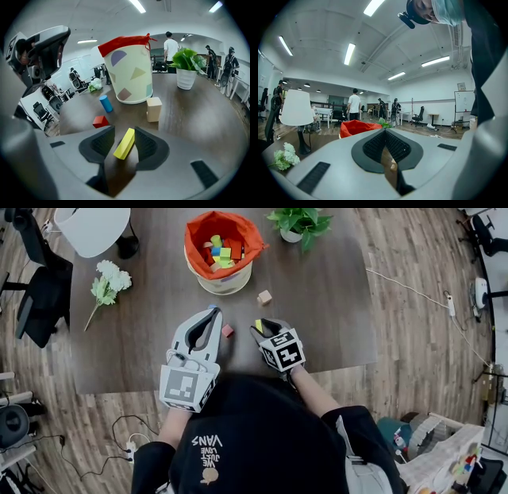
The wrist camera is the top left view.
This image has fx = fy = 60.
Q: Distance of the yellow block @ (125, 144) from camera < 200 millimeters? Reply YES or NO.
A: YES
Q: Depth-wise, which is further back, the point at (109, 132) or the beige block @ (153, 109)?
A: beige block @ (153, 109)
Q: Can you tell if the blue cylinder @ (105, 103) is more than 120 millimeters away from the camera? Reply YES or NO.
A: YES
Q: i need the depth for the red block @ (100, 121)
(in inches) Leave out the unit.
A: 5.8
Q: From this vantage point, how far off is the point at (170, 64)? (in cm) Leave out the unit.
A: 22.7
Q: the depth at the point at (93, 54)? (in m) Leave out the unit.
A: 0.410
